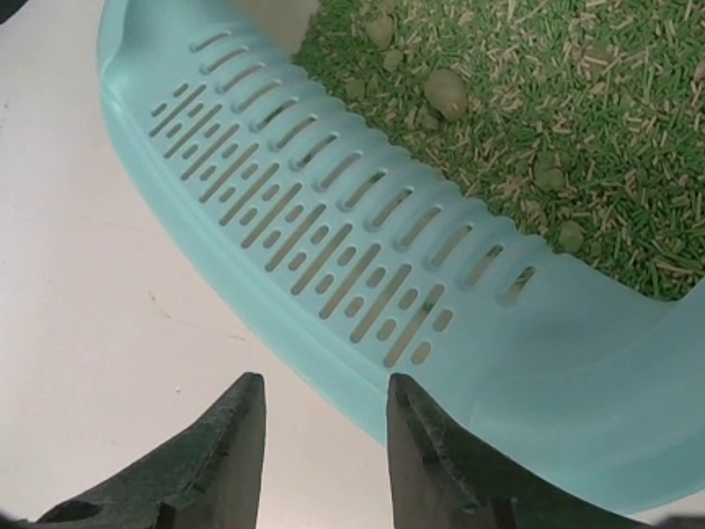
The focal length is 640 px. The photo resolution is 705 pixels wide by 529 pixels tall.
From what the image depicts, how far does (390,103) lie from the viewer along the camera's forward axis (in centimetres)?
33.7

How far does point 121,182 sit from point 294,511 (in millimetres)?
242

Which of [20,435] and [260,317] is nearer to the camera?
[260,317]

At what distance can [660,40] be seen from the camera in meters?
0.274

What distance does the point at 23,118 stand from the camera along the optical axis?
0.481 meters

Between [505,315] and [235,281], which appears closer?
[505,315]

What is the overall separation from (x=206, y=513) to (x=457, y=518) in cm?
3.0

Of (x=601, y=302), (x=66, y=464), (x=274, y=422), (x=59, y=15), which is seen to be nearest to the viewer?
(x=601, y=302)

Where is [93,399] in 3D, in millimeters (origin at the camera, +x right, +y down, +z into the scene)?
(-163, 85, 390)

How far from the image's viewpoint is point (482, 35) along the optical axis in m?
0.310

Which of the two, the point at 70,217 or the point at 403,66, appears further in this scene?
the point at 70,217

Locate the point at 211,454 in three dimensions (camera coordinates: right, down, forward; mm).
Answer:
(-21, 28, 92)

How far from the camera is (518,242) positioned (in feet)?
0.693

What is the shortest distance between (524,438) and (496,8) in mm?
213

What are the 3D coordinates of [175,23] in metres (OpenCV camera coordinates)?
(-0.077, -0.104, 0.281)

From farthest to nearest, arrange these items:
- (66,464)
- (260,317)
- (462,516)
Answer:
(66,464) → (260,317) → (462,516)

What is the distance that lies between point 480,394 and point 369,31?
229 mm

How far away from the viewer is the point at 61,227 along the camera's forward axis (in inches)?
17.18

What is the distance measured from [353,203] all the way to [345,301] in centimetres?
3.6

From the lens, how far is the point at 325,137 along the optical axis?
0.804 ft

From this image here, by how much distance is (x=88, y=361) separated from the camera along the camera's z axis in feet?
1.307

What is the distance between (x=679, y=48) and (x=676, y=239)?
0.079 m

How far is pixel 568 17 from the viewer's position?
0.292 meters
